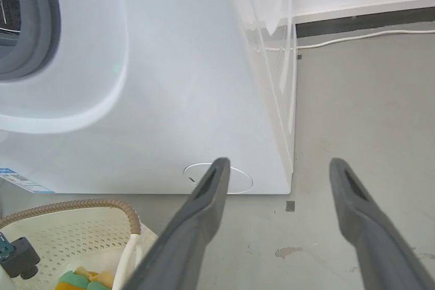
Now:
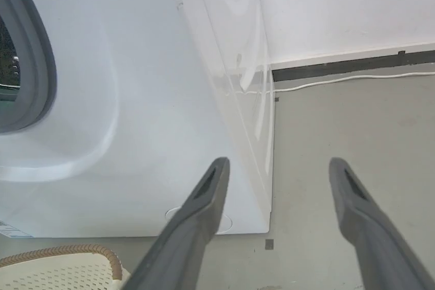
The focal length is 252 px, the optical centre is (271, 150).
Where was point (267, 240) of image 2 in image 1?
[288, 202]
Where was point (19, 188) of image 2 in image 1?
[35, 141]
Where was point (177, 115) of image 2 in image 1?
[195, 51]
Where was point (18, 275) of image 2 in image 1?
[39, 228]
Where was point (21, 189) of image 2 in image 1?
[37, 142]
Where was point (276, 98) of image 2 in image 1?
[298, 56]
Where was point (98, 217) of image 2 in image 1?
[116, 173]
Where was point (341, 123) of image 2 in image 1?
[370, 82]
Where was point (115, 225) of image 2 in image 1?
[133, 181]
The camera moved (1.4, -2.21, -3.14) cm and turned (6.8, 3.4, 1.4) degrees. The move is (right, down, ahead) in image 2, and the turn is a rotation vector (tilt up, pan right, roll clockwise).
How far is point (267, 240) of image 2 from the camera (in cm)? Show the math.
Match in image 1: (288, 202)
Lens distortion: small
With the camera's turn undone = (288, 202) rotated by (-6.8, -3.4, -1.4) degrees = (275, 234)
Shift in x = 275 - 267 = 8 px, too small to triangulate
Depth ≈ 48.7 cm
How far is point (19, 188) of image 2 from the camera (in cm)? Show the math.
Match in image 1: (35, 141)
Lens distortion: too large to triangulate
Depth ≈ 37.8 cm
